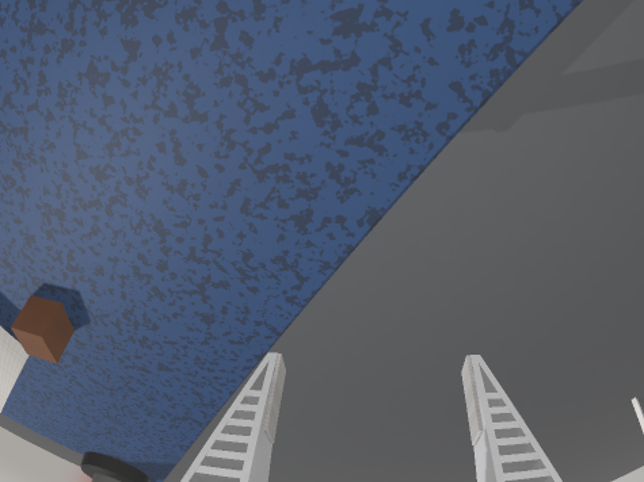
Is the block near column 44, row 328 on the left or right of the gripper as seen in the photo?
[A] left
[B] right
A
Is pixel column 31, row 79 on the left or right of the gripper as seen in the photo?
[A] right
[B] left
B
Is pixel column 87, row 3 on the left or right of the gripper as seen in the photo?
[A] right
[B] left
B
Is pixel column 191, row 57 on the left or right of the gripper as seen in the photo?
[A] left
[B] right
A
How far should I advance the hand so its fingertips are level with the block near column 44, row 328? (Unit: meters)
0.025 meters.
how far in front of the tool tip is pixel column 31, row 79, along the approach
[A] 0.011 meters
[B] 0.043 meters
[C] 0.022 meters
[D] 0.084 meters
B
